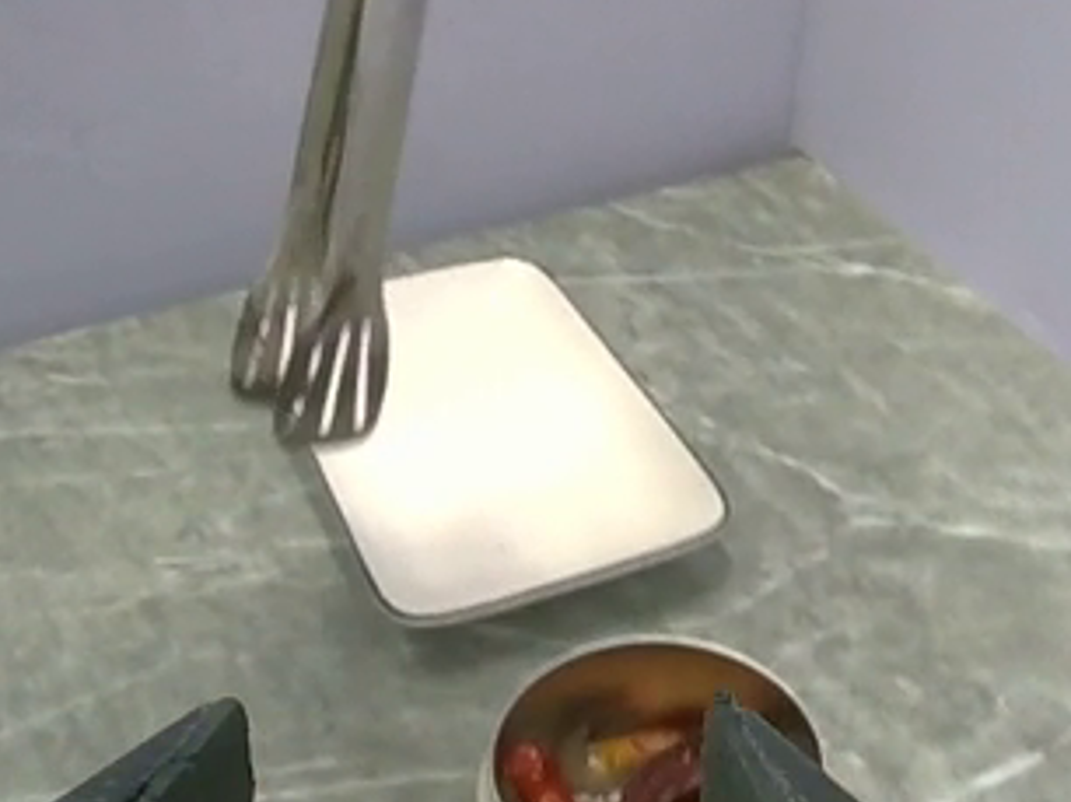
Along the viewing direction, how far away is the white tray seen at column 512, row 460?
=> about 62.9cm
